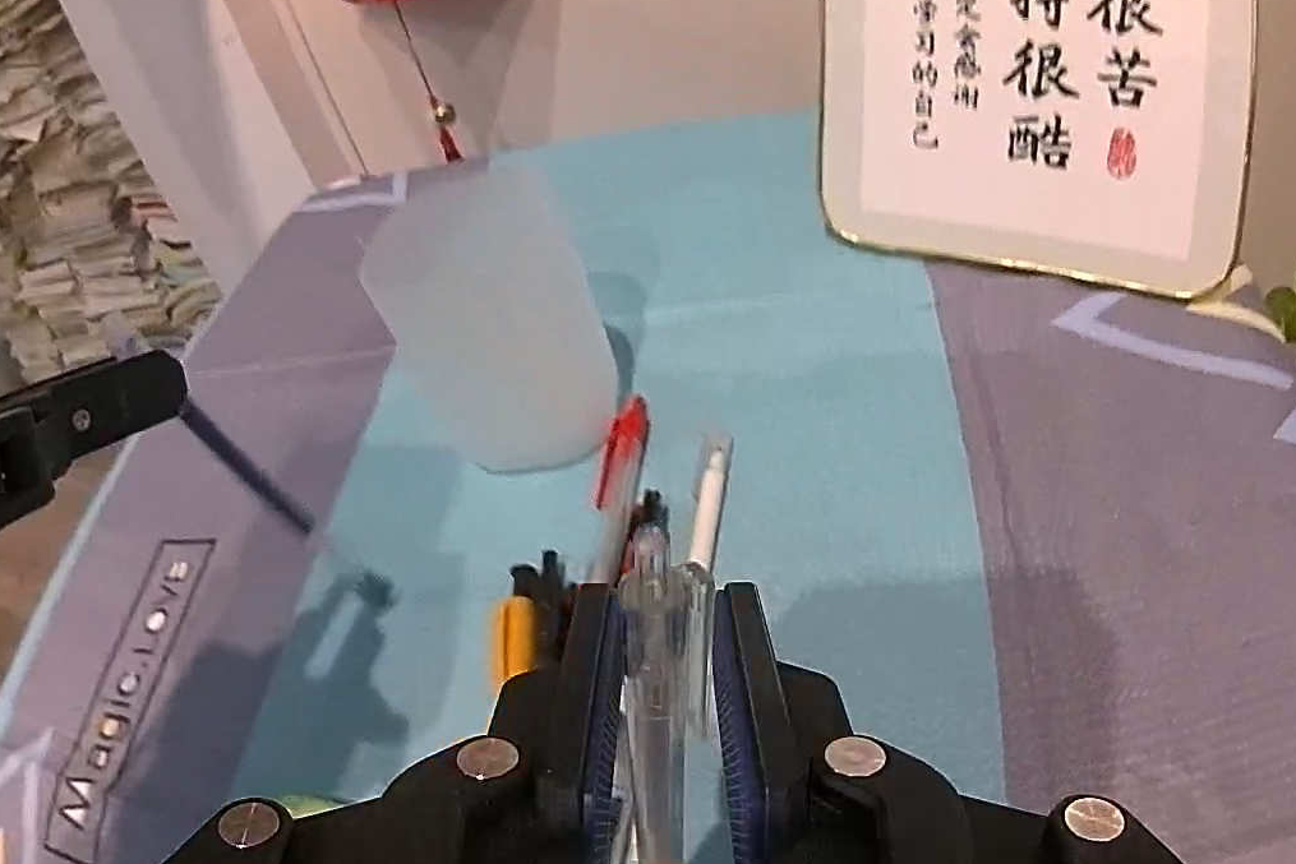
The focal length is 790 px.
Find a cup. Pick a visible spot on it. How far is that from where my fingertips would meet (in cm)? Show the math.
Where the fingertips would meet: at (670, 621), depth ~ 12.9 cm
Cup: at (498, 322), depth ~ 24.8 cm
Ahead = object depth - fingertip depth = 24.8 - 12.9 = 11.9 cm
Right of the fingertips ~ -5.4 cm
Down from the fingertips ~ -6.3 cm
Distance = sqrt(ahead**2 + right**2 + down**2) = sqrt(11.9**2 + (-5.4)**2 + (-6.3)**2) = 14.5 cm
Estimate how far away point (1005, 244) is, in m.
0.314
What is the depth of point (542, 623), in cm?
24.7
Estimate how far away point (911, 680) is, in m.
0.212
